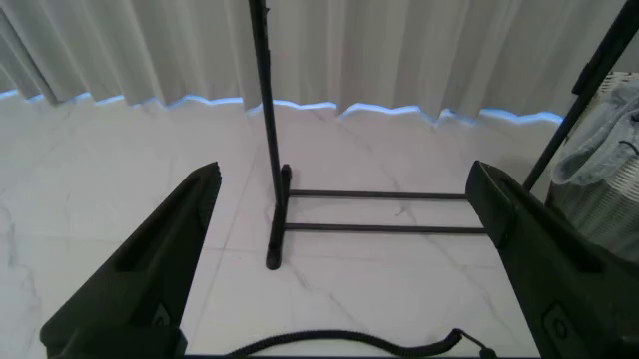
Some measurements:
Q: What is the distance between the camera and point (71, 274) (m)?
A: About 0.848 metres.
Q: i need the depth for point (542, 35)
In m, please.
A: Roughly 1.222 metres from the viewpoint.
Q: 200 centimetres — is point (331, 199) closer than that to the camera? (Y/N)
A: Y
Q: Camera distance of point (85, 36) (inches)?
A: Looks like 51.6 inches.
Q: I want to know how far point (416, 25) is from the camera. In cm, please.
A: The depth is 124.2 centimetres.
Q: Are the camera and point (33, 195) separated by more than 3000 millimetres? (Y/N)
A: N
